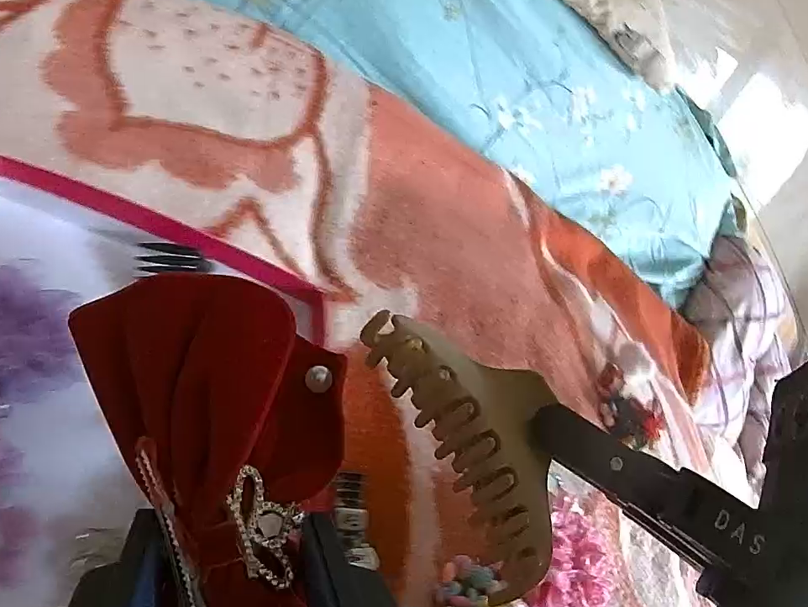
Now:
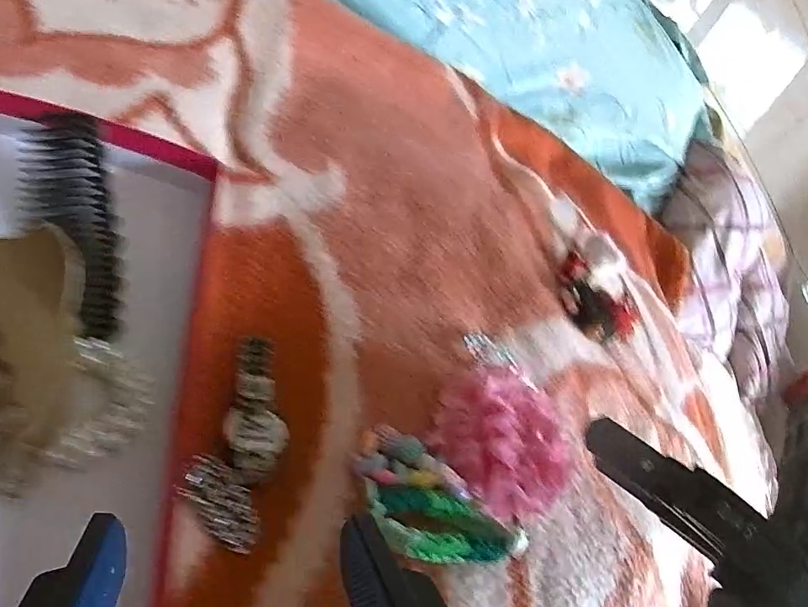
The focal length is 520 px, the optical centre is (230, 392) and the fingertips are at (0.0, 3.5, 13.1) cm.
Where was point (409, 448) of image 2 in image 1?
[481, 576]
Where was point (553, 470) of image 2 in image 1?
[594, 589]
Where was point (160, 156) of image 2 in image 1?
[255, 275]
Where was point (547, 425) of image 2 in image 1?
[592, 550]
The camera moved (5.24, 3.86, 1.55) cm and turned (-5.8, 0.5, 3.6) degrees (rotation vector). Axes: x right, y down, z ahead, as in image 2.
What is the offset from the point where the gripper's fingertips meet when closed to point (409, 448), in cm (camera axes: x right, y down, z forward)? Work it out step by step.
Match in image 1: (481, 576)
Lens distortion: too large to triangulate
Estimated depth ~ 23.7 cm
Right of the camera ~ 8.6 cm
Down from the camera ~ 2.7 cm
Offset = (right, down, depth) - fingertips = (8.6, 2.7, 23.7) - (0.0, 3.5, 13.1) = (8.6, -0.8, 10.6) cm
Between the fingers? no
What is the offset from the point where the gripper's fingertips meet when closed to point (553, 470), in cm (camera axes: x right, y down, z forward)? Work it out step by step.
Match in image 1: (594, 589)
Lens distortion: too large to triangulate
Estimated depth ~ 23.1 cm
Right of the camera ~ 16.8 cm
Down from the camera ~ 4.1 cm
Offset = (right, down, depth) - fingertips = (16.8, 4.1, 23.1) - (0.0, 3.5, 13.1) = (16.8, 0.6, 10.0) cm
Between the fingers? no
